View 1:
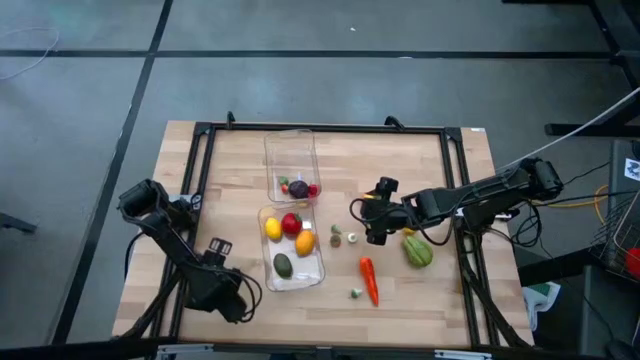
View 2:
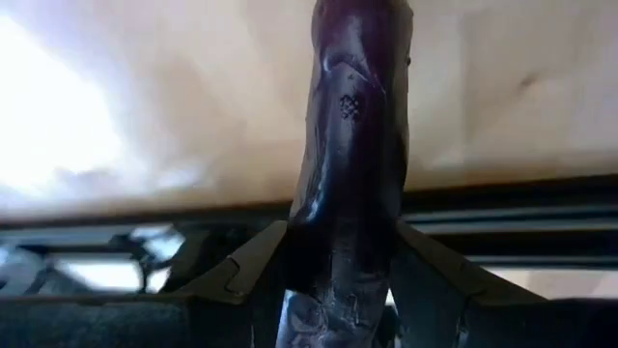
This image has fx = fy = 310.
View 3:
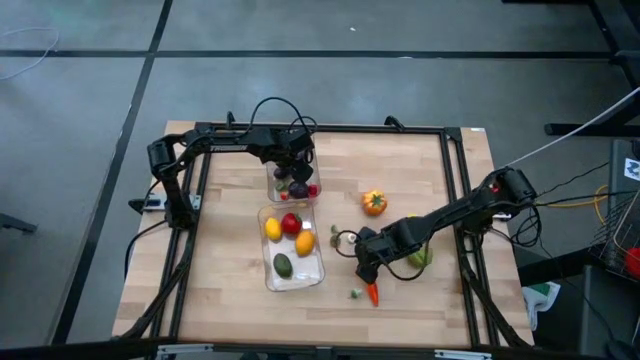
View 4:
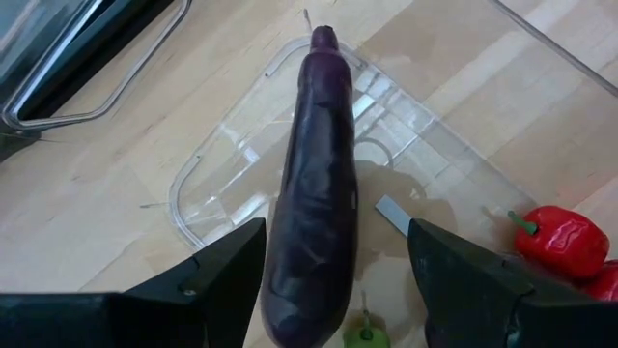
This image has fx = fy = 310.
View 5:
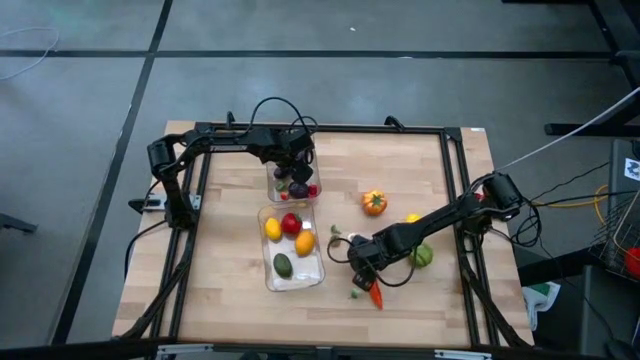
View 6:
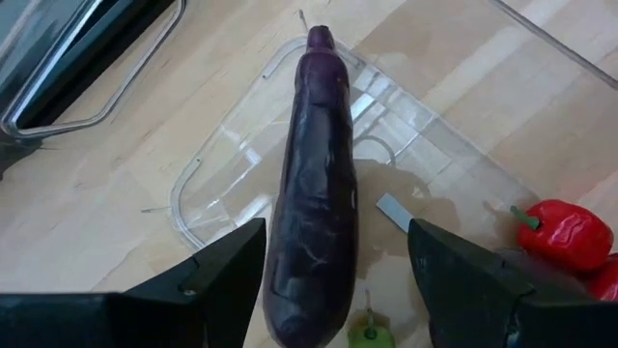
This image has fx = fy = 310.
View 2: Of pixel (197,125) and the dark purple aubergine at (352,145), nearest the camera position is the dark purple aubergine at (352,145).
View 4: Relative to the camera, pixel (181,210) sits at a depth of 19cm.
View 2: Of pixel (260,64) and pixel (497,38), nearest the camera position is pixel (497,38).
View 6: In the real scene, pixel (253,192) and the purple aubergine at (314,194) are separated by 7cm, point to point.
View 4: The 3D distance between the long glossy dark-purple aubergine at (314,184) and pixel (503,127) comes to 12cm.
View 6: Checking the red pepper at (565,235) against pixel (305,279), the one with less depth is pixel (305,279).
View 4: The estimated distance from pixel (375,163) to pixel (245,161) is 7cm.
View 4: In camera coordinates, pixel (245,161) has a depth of 18cm.
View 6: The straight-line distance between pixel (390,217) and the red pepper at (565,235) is 8cm.
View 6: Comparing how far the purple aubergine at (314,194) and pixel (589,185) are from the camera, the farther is pixel (589,185).
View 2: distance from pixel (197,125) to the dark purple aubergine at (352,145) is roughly 16cm
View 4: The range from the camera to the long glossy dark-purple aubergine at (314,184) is 12cm.
